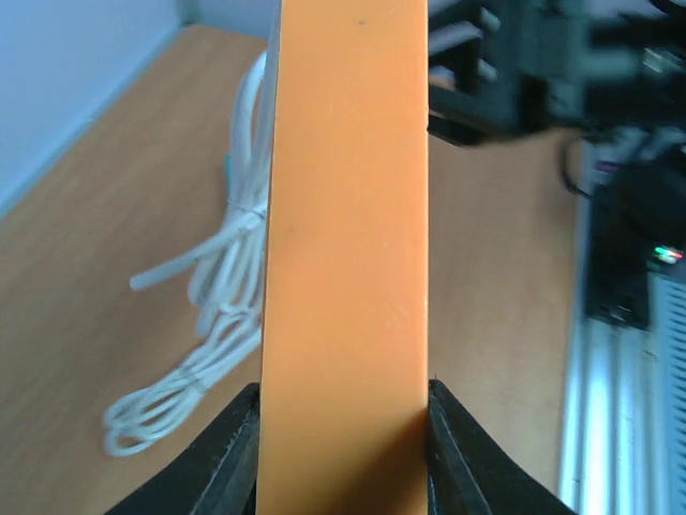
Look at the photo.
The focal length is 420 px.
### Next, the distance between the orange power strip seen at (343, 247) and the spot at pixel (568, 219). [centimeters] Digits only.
54.0

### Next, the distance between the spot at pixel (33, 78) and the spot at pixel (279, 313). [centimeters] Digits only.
66.5

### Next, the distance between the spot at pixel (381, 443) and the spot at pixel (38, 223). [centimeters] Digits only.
60.3

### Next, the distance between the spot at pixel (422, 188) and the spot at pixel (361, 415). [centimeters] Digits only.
4.5

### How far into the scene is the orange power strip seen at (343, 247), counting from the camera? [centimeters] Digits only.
8.1

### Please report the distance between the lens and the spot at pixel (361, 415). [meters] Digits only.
0.077

